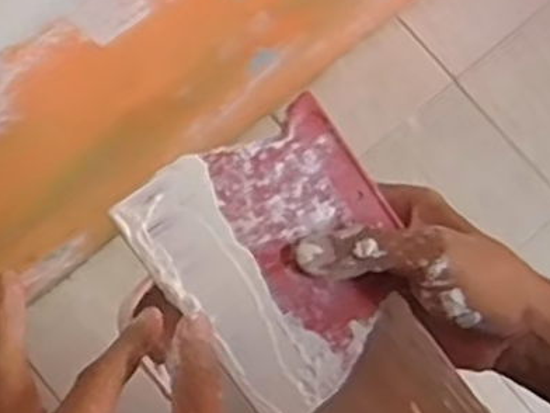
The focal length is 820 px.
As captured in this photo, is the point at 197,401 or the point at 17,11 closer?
the point at 197,401

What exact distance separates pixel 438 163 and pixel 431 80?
16.3 cm

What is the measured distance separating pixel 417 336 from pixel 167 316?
0.402 ft

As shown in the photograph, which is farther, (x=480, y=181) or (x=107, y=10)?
(x=480, y=181)

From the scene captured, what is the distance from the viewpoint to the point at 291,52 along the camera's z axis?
1235mm

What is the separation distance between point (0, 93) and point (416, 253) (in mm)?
443

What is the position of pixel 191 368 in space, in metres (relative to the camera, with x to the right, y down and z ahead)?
(-0.031, 0.061, 0.306)

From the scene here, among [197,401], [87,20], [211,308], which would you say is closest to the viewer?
[197,401]

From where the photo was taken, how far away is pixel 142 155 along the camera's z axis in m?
1.167

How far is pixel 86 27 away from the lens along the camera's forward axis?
68.5 cm

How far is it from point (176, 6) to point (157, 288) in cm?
49.1

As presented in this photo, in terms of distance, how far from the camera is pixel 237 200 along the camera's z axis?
361mm

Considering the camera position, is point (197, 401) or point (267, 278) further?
point (267, 278)

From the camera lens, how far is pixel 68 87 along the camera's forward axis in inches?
29.62

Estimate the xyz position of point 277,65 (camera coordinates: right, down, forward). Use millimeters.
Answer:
(2, -208, 1230)

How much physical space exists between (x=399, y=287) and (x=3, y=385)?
0.179 metres

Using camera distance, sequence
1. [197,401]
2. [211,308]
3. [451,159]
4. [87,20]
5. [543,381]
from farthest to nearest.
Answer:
1. [451,159]
2. [87,20]
3. [543,381]
4. [211,308]
5. [197,401]

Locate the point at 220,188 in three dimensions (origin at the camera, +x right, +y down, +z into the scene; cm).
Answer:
(-2.4, -0.8, 36.0)

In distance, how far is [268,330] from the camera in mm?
362

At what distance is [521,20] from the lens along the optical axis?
1563 millimetres

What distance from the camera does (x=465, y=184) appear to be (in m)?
1.501

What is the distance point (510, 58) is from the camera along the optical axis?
1548 millimetres

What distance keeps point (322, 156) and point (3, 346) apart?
0.161 meters
